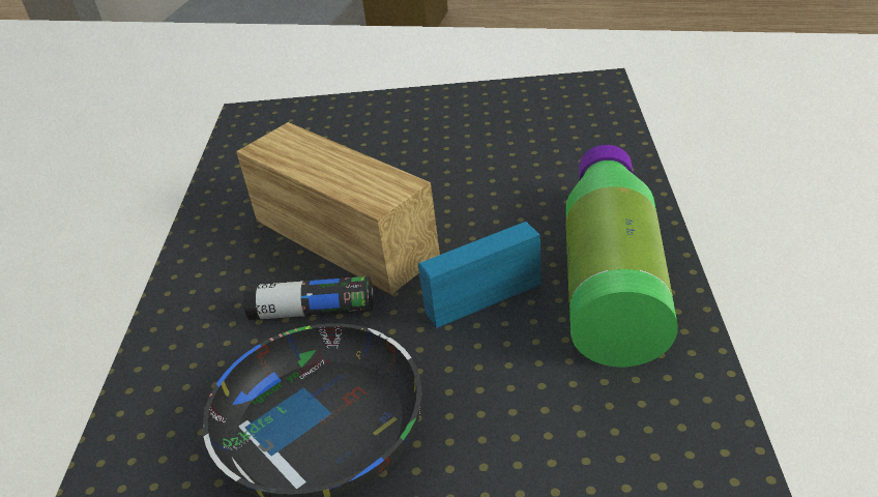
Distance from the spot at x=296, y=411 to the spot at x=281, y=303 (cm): 6.8 centimeters
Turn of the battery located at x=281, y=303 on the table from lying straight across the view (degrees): 0 deg
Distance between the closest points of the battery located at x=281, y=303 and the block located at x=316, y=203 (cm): 0.5 centimeters
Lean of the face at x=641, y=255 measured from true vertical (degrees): 67 deg
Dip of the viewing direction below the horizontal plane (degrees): 38 deg
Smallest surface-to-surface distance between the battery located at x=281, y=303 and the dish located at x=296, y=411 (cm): 2.5 centimeters
